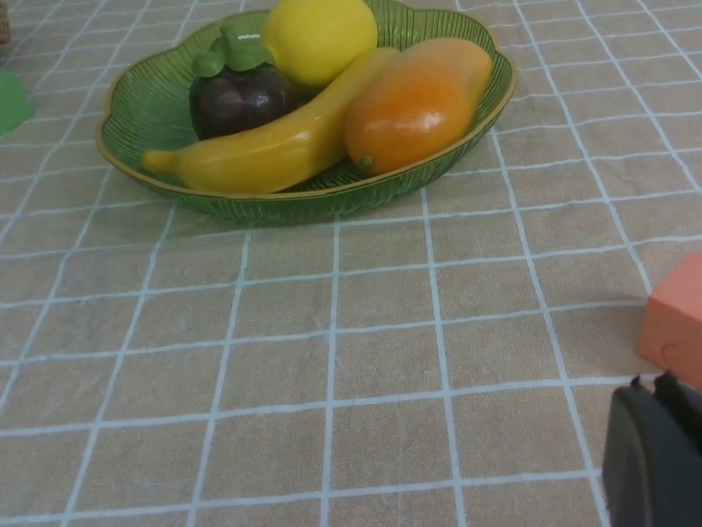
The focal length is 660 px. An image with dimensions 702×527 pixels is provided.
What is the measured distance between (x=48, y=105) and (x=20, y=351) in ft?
0.858

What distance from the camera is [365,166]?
0.353 m

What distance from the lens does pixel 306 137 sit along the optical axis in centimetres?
36.5

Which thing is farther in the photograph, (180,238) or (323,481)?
(180,238)

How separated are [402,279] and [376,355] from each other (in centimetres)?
4.7

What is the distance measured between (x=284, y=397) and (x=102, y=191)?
0.680ft

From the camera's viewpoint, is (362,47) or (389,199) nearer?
(389,199)

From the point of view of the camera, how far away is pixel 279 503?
243 millimetres

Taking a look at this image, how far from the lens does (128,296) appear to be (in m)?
0.339

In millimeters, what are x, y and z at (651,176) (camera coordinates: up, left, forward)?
(47, -162, 350)

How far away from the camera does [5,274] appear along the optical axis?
0.366 metres

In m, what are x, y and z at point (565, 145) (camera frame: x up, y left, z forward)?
(0.070, -0.127, 0.387)

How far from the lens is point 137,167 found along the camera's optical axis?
1.264ft

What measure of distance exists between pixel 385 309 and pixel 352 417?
59 millimetres

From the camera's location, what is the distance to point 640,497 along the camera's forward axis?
79mm

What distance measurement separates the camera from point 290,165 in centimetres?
36.5

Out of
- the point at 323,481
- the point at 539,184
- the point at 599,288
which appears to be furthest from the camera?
the point at 539,184

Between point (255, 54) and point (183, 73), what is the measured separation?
3.97 inches

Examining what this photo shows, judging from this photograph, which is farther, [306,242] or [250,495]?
[306,242]

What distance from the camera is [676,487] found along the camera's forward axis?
0.240ft

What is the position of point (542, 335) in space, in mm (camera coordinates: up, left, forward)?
(-31, -83, 282)

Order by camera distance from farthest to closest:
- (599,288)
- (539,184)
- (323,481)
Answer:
(539,184)
(599,288)
(323,481)

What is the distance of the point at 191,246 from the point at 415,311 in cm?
13.2
